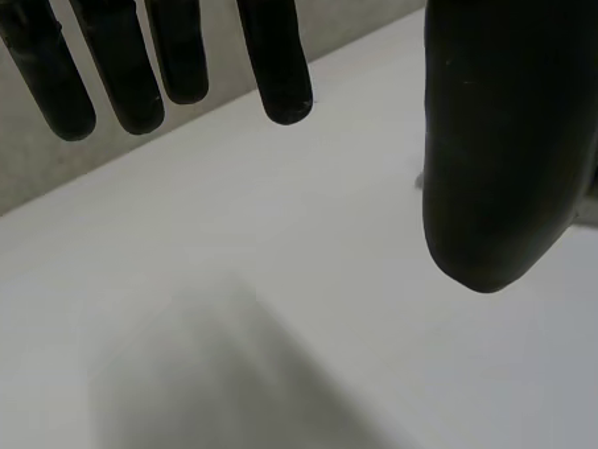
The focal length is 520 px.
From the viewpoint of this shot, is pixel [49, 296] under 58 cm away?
Yes.
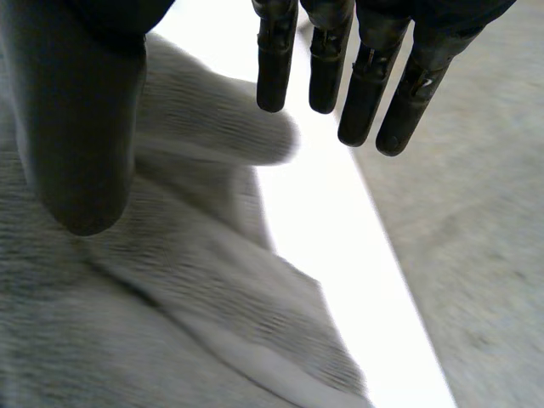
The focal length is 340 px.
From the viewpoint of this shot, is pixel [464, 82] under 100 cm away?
Yes.
